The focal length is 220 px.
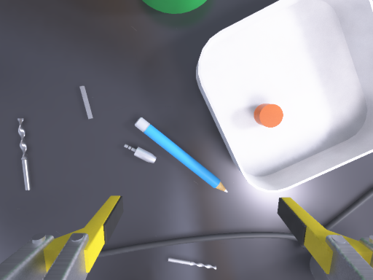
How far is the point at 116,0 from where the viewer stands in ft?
0.717

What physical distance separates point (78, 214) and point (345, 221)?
1.036ft

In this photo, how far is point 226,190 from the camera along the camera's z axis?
0.248 m

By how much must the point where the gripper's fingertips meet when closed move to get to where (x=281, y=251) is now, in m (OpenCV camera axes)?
(0.107, 0.098, 0.141)

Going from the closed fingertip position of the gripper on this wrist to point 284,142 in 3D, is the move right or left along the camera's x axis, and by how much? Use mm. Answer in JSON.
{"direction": "right", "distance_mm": 99}

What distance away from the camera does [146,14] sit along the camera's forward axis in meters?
0.221

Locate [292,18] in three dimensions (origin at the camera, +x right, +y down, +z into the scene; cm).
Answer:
(10.5, -12.0, 21.9)

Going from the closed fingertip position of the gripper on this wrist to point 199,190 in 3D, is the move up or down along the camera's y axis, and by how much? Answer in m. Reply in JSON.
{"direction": "down", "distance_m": 0.021}

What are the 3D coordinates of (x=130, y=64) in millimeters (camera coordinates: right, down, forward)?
(-58, -78, 230)

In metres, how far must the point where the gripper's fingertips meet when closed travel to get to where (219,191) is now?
0.132

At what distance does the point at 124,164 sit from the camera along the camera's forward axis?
0.250 metres

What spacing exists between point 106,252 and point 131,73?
20.7cm

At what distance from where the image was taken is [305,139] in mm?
242

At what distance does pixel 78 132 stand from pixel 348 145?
28.7 centimetres

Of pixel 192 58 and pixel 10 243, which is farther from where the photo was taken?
pixel 10 243

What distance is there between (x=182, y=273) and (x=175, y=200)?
0.316 feet

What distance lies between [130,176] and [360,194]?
266mm

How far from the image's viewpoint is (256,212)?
261 mm

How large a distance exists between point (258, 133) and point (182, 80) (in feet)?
0.325

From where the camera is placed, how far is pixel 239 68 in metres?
0.228

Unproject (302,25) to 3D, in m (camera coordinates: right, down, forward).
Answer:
(0.115, -0.113, 0.221)

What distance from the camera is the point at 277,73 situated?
22.9 cm

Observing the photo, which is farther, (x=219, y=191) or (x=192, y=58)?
(x=219, y=191)

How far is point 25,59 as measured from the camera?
22.8cm
